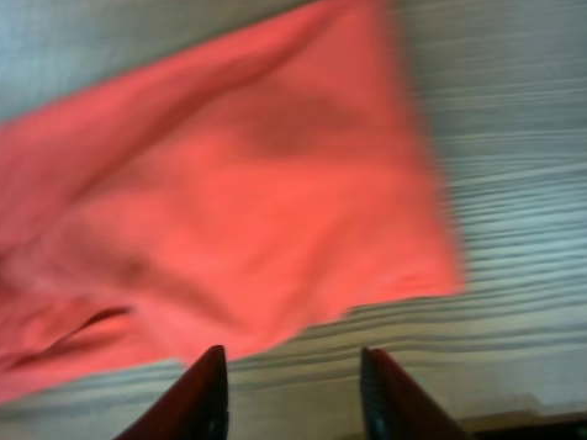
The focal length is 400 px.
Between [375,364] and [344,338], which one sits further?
[344,338]

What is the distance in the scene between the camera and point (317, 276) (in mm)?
242

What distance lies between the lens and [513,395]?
310mm

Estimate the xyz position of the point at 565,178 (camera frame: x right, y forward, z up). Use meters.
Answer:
(0.161, 0.232, 0.025)

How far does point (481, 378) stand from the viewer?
30.2 cm

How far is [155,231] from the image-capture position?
23.5 centimetres

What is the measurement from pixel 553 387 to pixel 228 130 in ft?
1.024

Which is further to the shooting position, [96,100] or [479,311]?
[479,311]

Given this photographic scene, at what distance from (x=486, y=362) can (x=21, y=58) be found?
1.160 feet

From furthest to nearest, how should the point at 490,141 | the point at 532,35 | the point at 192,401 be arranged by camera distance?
1. the point at 490,141
2. the point at 532,35
3. the point at 192,401

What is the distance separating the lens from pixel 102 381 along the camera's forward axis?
0.305 meters

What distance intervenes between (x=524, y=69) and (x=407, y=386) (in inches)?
7.93

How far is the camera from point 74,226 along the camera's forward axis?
237 mm

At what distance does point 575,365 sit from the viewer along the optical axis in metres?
0.296

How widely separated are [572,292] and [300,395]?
0.209 m

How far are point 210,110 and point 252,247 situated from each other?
0.266 ft

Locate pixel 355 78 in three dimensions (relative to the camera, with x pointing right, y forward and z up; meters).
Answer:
(0.032, 0.204, 0.073)

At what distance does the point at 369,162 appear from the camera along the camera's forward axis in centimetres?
21.7

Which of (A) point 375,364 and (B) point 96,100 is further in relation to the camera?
(B) point 96,100

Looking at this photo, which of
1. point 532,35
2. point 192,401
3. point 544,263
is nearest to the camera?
point 192,401

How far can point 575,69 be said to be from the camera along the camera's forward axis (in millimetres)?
206

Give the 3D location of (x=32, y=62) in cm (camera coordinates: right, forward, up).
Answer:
(-13.5, 20.8, 8.2)

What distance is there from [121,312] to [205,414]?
21.8 cm
